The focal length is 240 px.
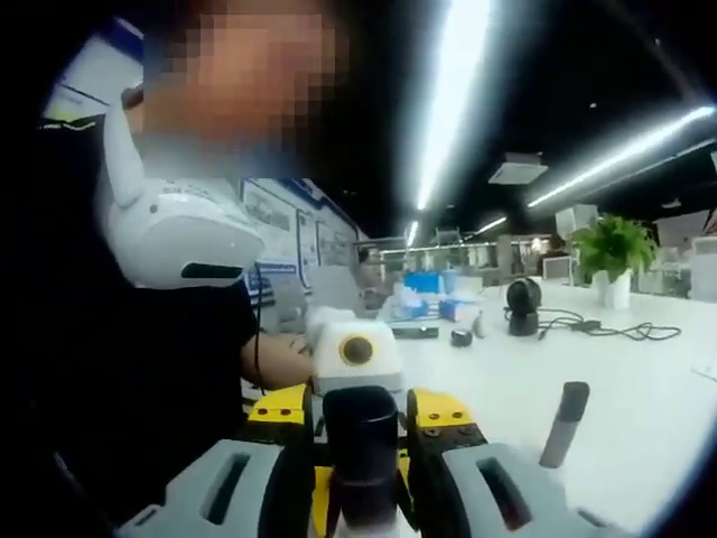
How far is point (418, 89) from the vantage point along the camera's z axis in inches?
66.20

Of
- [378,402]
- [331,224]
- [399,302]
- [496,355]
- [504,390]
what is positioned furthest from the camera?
[331,224]

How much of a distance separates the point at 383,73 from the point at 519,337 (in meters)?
2.168

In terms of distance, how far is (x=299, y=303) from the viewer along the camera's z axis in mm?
2167

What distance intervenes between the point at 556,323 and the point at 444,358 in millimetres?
357

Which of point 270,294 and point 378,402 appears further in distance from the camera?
point 270,294

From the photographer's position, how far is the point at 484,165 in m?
3.097

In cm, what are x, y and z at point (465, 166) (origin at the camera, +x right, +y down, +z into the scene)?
(148.9, -169.1, 319.6)

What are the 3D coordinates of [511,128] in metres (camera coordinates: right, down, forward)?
(1.715, -1.778, 2.076)

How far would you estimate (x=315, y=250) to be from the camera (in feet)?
10.624

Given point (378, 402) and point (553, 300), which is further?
point (553, 300)

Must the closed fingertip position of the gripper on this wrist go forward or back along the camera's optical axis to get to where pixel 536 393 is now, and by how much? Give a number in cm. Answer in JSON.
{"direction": "forward", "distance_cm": 10.3}

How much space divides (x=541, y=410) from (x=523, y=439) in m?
0.059

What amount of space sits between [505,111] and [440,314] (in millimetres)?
2511

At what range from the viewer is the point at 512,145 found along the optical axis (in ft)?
7.956

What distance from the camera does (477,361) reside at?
386 mm

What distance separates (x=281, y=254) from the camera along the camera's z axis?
7.753 feet

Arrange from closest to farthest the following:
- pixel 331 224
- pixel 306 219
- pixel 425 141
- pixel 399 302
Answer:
pixel 399 302 → pixel 425 141 → pixel 306 219 → pixel 331 224

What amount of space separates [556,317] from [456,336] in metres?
0.351

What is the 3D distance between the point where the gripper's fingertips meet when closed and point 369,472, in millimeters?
61

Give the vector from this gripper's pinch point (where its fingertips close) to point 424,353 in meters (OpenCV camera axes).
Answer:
(0.105, 0.112, 0.350)

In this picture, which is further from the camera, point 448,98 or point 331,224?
point 331,224

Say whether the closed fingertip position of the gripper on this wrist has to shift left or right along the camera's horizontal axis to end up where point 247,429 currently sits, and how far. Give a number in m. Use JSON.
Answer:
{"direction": "left", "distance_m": 0.053}

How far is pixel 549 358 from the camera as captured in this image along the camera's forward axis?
316 millimetres

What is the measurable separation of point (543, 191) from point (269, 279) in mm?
4744

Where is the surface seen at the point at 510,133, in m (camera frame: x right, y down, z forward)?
(1.768, -1.777, 2.199)

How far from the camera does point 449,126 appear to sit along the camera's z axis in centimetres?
216.1
